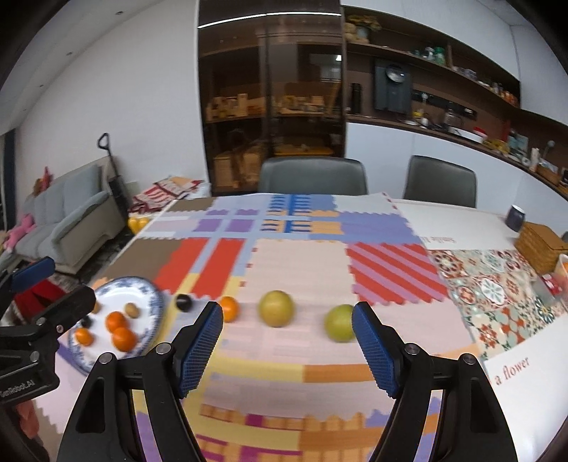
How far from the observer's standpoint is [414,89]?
107.7 cm

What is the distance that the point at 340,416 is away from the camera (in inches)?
7.18

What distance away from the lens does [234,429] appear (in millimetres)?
170

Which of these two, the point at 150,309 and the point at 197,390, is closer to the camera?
the point at 197,390

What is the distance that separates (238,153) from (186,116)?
0.591m

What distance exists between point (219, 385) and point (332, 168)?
694 mm

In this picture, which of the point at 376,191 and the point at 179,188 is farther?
the point at 179,188

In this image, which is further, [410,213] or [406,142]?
[406,142]

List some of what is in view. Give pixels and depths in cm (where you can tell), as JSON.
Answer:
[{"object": "yellow-green pear", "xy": [276, 307], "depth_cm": 27.3}, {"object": "patchwork tablecloth", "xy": [294, 263], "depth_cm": 40.8}, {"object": "dark plum", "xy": [184, 302], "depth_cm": 30.1}, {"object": "small dark fruit", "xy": [86, 322]}]

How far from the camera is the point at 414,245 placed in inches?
17.55

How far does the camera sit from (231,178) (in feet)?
4.506

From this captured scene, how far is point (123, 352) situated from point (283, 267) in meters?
0.312

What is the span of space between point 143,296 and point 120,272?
133 millimetres

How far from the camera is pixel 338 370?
0.764ft

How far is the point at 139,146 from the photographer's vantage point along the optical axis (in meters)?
1.443

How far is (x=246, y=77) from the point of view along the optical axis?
1054mm

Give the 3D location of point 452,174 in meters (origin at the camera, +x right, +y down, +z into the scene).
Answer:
(0.710, -0.305, 0.710)

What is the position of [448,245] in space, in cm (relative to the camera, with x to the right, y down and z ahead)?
(40.6, 0.0, 44.5)
